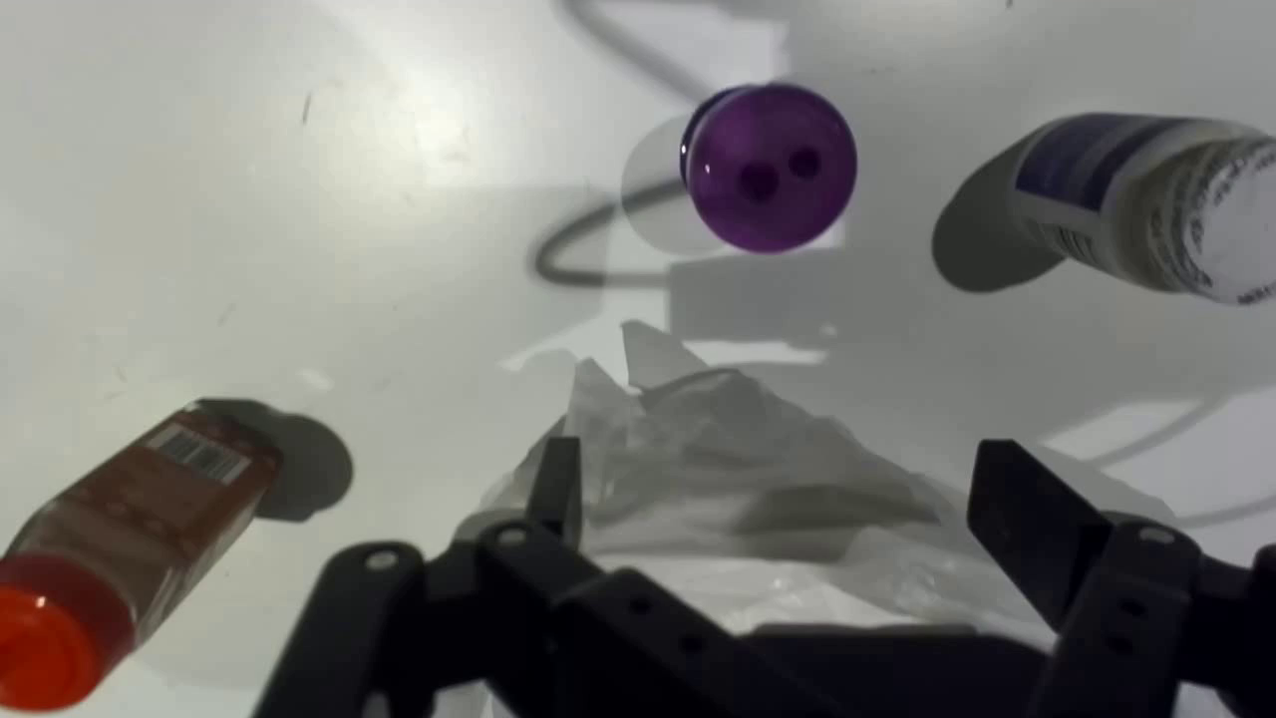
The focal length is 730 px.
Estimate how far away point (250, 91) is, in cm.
24.2
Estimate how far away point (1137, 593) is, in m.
0.094
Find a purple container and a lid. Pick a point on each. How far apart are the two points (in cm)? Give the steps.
Purple container: pixel (769, 161), depth: about 19.1 cm
Lid: pixel (1211, 212), depth: about 17.2 cm
Difference across the image: about 10.2 cm
Depth difference = 19.1 - 17.2 = 1.9 cm
Total distance = sqrt(difference across the image^2 + depth difference^2) = sqrt(10.2^2 + 1.9^2) = 10.4 cm
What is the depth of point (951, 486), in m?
0.299
